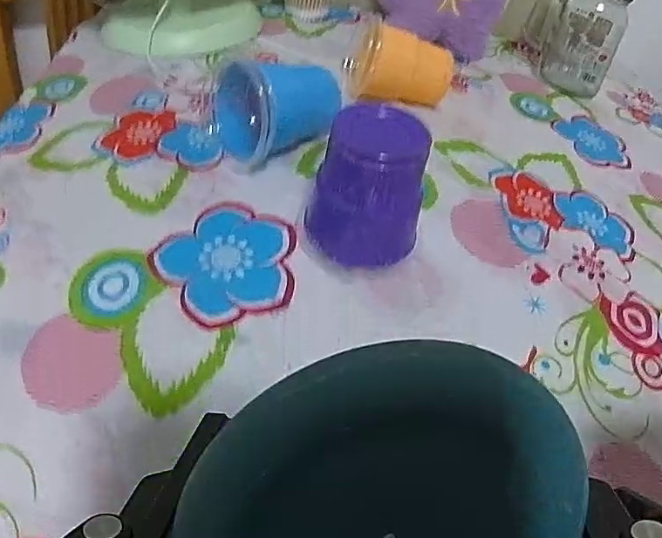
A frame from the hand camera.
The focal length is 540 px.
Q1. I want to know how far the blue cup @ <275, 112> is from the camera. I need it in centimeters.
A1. Close to 32.9 cm.

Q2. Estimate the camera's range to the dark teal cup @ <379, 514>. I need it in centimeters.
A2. About 7.6 cm.

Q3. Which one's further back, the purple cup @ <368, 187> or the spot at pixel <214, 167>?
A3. The spot at pixel <214, 167> is the more distant one.

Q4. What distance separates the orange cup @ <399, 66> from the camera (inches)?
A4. Close to 16.3 in.

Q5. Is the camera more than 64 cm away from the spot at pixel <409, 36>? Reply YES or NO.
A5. NO

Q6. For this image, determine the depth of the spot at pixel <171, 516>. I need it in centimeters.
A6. Looks like 8.4 cm.

